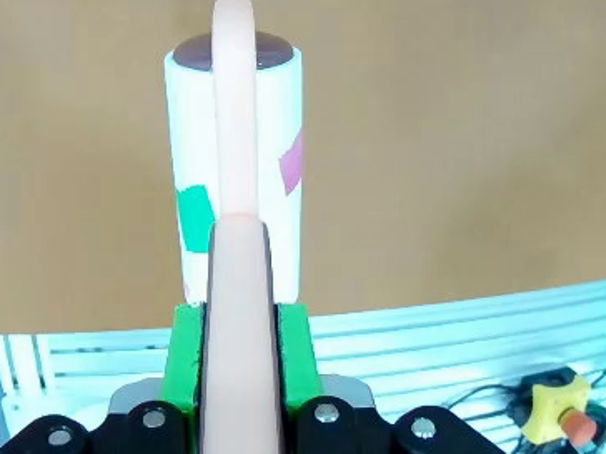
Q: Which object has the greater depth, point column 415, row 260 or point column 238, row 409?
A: point column 415, row 260
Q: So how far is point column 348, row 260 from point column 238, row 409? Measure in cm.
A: 38.0 cm
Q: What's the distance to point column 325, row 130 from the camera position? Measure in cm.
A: 44.6 cm
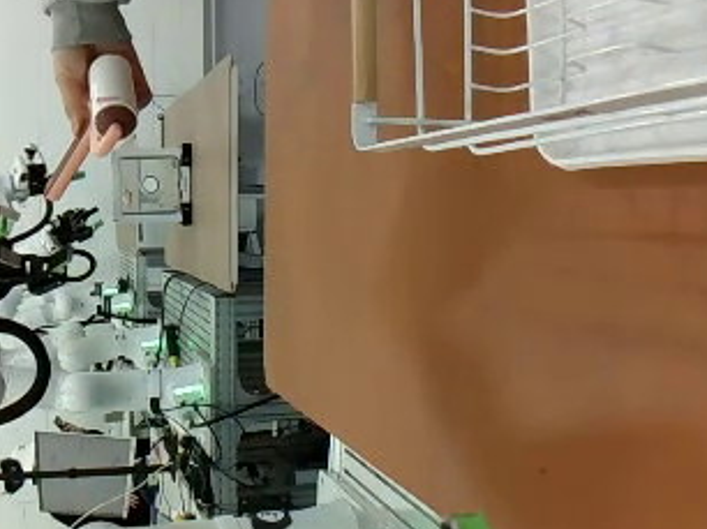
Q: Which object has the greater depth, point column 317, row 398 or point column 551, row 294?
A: point column 317, row 398
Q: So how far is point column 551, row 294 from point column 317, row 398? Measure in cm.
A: 51.1 cm
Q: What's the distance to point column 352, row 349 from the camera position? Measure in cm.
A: 92.2 cm
